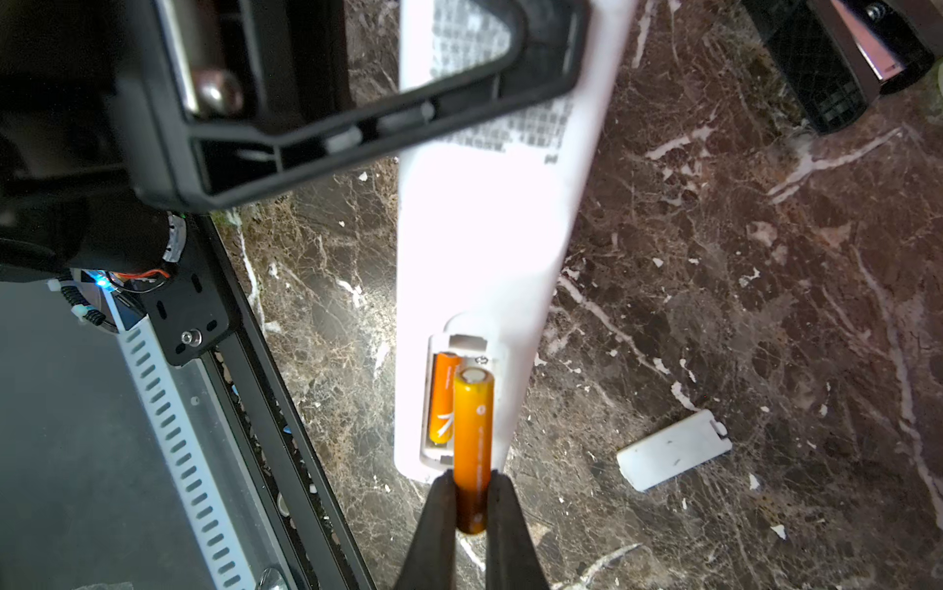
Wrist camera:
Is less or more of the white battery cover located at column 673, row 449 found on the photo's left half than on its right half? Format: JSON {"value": "less"}
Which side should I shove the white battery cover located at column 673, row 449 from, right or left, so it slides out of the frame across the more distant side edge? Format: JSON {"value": "right"}
